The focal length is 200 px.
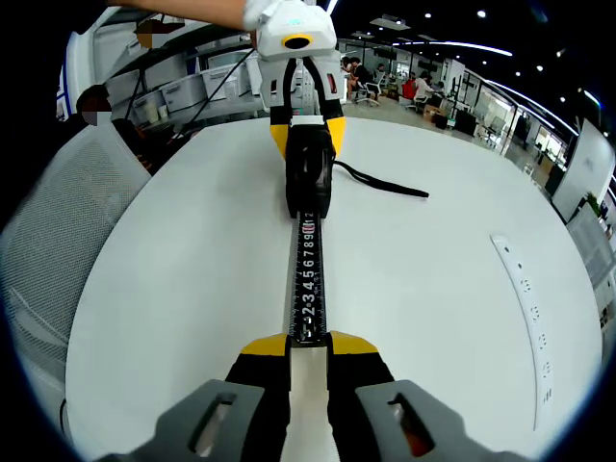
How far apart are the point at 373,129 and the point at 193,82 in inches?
50.66

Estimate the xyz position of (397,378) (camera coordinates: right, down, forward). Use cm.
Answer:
(6.3, 10.3, 11.2)

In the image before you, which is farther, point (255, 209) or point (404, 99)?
point (404, 99)

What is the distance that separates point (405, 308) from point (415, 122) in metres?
4.020

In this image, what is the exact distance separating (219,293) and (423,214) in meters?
0.242

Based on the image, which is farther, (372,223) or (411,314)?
(372,223)

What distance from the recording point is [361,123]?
45.5 centimetres

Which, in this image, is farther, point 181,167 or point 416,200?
point 181,167

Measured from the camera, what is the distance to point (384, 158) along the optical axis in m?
0.322

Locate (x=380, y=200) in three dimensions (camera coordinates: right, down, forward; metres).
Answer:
(0.086, -0.046, 0.241)

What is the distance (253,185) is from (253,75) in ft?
3.538

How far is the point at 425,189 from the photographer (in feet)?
0.873

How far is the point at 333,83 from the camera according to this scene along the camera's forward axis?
0.171 meters

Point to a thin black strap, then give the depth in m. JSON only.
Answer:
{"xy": [380, 182], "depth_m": 0.256}

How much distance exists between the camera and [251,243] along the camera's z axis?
0.195m

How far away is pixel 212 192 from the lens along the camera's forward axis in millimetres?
253

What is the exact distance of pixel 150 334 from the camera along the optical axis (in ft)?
0.403

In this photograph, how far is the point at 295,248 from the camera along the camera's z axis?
7.49 inches
